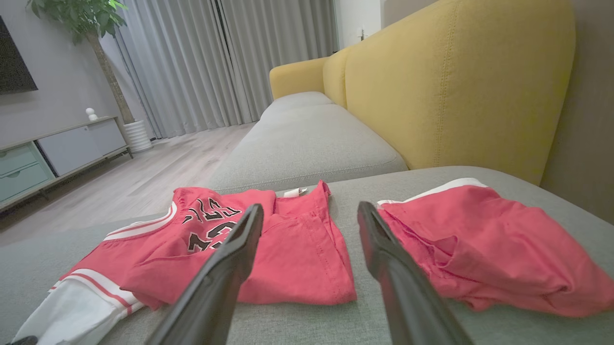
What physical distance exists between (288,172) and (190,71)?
3.497 m

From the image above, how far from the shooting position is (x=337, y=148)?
0.668m

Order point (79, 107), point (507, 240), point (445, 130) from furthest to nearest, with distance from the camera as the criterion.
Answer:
point (79, 107), point (445, 130), point (507, 240)

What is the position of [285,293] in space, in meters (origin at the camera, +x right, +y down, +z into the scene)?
(-0.019, 0.086, 0.200)

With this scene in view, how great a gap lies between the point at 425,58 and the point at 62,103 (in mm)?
3277

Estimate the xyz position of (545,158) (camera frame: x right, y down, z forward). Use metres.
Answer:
(0.566, -0.081, 0.540)

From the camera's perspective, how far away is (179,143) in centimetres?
299.6

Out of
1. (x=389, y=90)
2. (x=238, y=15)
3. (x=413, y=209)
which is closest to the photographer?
(x=413, y=209)

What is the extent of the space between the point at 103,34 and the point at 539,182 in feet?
13.045

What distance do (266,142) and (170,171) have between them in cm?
158.1

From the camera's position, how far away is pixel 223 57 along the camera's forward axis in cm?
323.6

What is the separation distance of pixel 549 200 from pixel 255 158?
631 millimetres

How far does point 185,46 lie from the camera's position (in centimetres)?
314.8

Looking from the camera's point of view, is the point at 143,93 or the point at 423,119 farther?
the point at 143,93

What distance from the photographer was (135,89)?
329.2 cm

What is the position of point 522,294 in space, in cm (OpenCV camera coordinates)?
(15.2, 7.3, 16.2)

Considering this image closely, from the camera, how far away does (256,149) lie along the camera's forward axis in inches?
30.75

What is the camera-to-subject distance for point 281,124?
3.477ft

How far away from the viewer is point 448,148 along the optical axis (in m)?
0.538

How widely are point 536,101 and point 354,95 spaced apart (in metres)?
0.875

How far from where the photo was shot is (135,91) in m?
3.303

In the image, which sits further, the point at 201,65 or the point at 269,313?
the point at 201,65
